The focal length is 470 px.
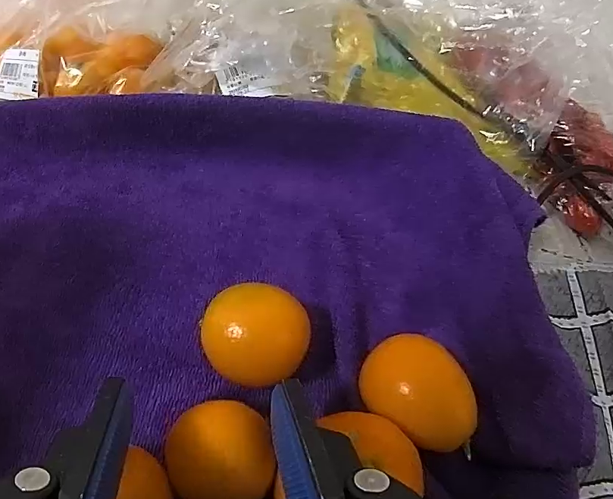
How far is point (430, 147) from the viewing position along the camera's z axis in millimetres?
215

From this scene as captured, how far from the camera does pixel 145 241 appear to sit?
19.3cm

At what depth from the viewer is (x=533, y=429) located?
12.5 centimetres

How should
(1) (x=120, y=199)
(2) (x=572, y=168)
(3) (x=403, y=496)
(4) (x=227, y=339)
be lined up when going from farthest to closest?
(2) (x=572, y=168) > (1) (x=120, y=199) > (4) (x=227, y=339) > (3) (x=403, y=496)

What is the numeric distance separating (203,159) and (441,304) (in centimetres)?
13.0

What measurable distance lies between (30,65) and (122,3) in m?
0.073

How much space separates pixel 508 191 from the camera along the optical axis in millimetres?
204

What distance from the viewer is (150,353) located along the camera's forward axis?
0.157 metres

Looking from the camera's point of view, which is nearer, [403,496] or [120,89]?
[403,496]

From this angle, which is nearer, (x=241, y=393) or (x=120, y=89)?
(x=241, y=393)

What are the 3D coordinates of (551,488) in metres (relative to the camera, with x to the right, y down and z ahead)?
(0.077, 0.067, 0.112)

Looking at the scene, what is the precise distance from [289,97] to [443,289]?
0.127 m

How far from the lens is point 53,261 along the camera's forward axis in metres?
0.179

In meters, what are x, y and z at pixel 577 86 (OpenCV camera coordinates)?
(0.162, -0.093, 0.226)

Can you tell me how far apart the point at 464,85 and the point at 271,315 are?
17.6 cm

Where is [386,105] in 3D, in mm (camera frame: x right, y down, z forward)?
(45, -76, 240)

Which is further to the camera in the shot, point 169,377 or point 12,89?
point 12,89

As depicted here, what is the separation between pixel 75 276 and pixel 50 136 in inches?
3.52

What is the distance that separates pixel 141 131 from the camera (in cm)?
21.8

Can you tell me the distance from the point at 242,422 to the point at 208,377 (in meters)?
0.037

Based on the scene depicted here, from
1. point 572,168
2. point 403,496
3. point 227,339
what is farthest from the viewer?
point 572,168

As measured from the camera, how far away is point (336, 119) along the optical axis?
0.718 ft

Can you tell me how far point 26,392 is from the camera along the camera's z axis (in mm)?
138
